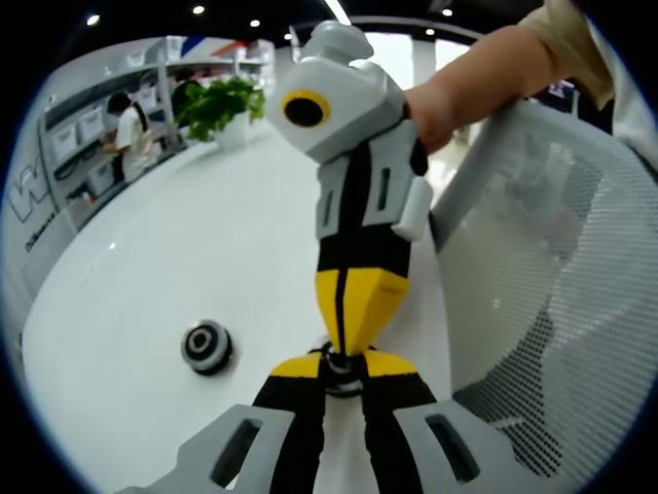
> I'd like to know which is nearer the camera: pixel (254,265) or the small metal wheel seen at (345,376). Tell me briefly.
The closer one is the small metal wheel seen at (345,376).
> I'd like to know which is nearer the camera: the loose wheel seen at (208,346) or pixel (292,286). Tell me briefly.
The closer one is the loose wheel seen at (208,346).
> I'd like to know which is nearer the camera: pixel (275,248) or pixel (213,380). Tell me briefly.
The closer one is pixel (213,380).
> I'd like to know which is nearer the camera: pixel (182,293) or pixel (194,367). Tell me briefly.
The closer one is pixel (194,367).
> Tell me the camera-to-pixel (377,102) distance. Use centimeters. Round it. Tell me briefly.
I'd estimate 9 cm.
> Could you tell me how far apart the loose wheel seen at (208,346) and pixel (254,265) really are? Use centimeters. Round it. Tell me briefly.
Estimated: 10 cm.
